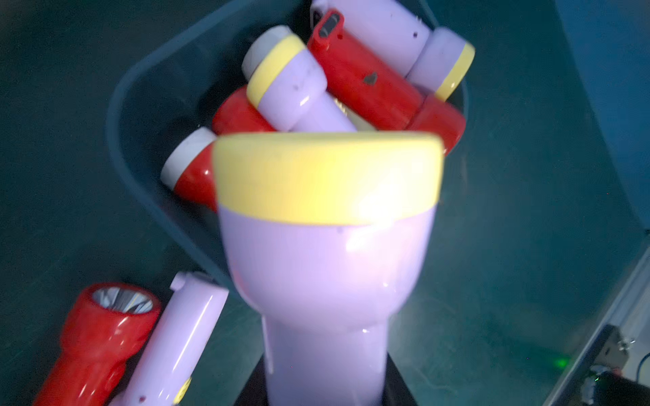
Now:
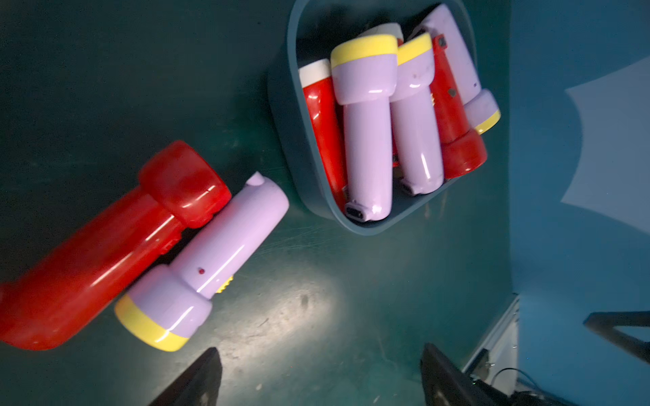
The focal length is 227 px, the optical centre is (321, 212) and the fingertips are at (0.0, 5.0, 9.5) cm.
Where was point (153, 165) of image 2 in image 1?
[65, 332]
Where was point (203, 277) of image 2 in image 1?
[147, 403]
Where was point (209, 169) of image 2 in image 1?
[109, 309]
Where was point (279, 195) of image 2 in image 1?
[204, 290]
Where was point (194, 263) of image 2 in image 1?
[135, 392]
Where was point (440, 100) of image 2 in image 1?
[360, 92]
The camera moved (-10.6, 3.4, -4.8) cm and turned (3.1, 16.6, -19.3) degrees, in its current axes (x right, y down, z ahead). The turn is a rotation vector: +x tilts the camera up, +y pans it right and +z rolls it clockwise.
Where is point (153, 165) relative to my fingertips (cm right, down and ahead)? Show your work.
Same point in image 1: (65, 332)
Lens distortion: small
Without the rotation = (65, 332) rotated by (-3.1, -16.6, 19.3) degrees = (-239, 260)
Disparity in x = -239 − 153 = -392 px
Pixels from centre = -239 − 321 = -560 px
Depth = (focal length × move right − pixels from centre × move ahead) / disparity = (227 × (-10.6) − (-560) × (-4.8)) / (-392) = (-2406.2 − 2688) / (-392) = -5094.2 / (-392) = 13.0 cm
Right of the camera ≈ -9.6 cm
Down from the camera ≈ -2.5 cm
Offset = (right, down, depth) − fingertips = (-9.6, -2.5, 13.0) − (0.0, 5.0, 9.5) = (-9.6, -7.5, 3.5) cm
Would the fingertips close on that exact spot? no
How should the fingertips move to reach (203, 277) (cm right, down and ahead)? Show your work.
Same point in image 1: (147, 403)
Lens distortion: small
Without the rotation = (147, 403) rotated by (-3.1, -16.6, 19.3) degrees = (-105, 397)
Disparity in x = -105 − 203 = -308 px
Pixels from centre = -105 − 321 = -426 px
Depth = (focal length × move right − pixels from centre × move ahead) / disparity = (227 × (-10.6) − (-426) × (-4.8)) / (-308) = (-2406.2 − 2044.8) / (-308) = -4451 / (-308) = 14.5 cm
Right of the camera ≈ -7.5 cm
Down from the camera ≈ 3.8 cm
Offset = (right, down, depth) − fingertips = (-7.5, 3.8, 14.5) − (0.0, 5.0, 9.5) = (-7.5, -1.2, 5.0) cm
Would the fingertips close on that exact spot? no
